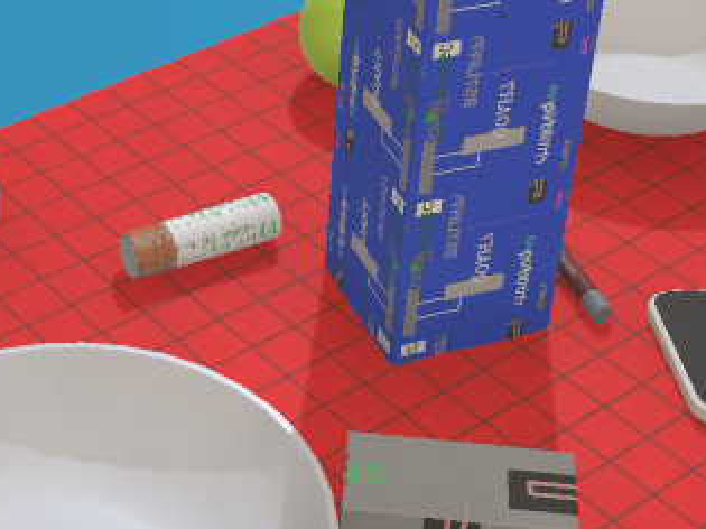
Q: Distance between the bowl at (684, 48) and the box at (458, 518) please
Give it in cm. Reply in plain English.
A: The actual distance between the bowl at (684, 48) and the box at (458, 518) is close to 39.7 centimeters.
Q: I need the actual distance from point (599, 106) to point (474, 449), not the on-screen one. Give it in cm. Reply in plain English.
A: The distance from point (599, 106) to point (474, 449) is 25.2 centimeters.
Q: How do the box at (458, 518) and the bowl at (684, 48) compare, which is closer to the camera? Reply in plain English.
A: Checking the box at (458, 518) against the bowl at (684, 48), the one with less depth is the box.
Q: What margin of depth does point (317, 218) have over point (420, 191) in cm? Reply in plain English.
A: How much farther point (317, 218) is than point (420, 191) from the camera: 12.9 centimeters.
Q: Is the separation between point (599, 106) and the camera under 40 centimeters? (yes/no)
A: No
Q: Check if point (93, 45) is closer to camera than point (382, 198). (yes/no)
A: No
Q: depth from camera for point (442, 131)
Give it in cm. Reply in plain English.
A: The camera is separated from point (442, 131) by 68.3 centimeters.
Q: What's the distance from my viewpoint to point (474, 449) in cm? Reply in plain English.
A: The estimated depth of point (474, 449) from the camera is 65.8 centimeters.
